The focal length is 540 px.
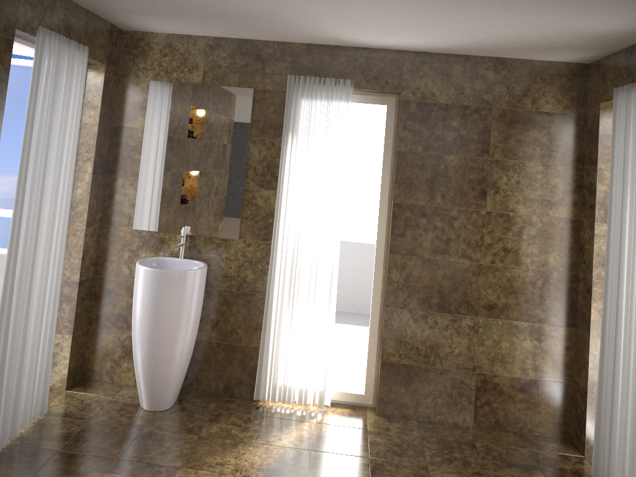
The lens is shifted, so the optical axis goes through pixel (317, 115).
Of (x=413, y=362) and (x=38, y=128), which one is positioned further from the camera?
(x=413, y=362)

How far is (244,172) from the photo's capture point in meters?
3.81

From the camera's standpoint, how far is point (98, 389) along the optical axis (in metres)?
3.63

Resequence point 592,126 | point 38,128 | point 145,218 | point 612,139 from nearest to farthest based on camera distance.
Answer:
point 38,128 → point 612,139 → point 592,126 → point 145,218

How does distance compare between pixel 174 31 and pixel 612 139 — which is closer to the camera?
pixel 612 139

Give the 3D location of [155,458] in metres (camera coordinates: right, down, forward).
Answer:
(-0.87, 1.84, 2.88)

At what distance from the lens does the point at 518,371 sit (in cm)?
357

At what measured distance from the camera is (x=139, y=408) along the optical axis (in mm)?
3408

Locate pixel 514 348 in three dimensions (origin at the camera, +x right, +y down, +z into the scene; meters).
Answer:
(1.31, 1.55, 3.58)

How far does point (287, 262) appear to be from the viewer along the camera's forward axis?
372cm

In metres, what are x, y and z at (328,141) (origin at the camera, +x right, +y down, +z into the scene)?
(0.07, 0.19, 3.76)

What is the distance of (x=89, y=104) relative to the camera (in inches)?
147

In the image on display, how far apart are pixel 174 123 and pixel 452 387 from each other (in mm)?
2628

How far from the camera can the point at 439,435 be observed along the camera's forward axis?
3.42m

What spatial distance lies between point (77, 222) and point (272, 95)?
5.23 feet

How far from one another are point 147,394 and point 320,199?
1642mm

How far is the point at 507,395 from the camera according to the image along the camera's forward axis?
11.7ft

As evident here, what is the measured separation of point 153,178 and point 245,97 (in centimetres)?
88

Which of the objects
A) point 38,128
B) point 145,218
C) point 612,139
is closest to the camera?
point 38,128

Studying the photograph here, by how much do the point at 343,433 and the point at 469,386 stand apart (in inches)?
35.4

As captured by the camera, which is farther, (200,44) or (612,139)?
(200,44)

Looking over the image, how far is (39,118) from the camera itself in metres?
2.96

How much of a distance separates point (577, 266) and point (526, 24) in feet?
5.78
